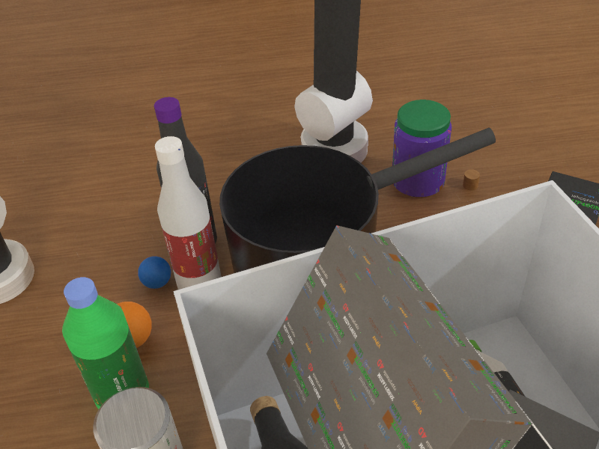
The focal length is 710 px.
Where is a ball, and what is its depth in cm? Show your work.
Location: (154, 272)
Edge pixels: (143, 260), (165, 283)
Size in pixels = √((165 - 143)² + (283 - 260)²) = 32 px
Actual size ≈ 4.2 cm
Depth = focal length × actual size / size in pixels = 710 × 4.2 / 32 = 93.2 cm
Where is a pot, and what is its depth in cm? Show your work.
Location: (312, 197)
Edge pixels: (223, 220), (495, 140)
Size in pixels = √((495 - 223)² + (220 - 140)²) = 284 px
Actual size ≈ 36.8 cm
Depth = focal length × actual size / size in pixels = 710 × 36.8 / 284 = 92.0 cm
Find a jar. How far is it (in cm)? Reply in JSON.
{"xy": [418, 138], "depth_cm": 96.9}
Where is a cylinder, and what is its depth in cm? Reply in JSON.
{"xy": [471, 179], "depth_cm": 103.7}
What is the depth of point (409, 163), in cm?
91.0
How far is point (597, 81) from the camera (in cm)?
123.2
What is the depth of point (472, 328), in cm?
86.5
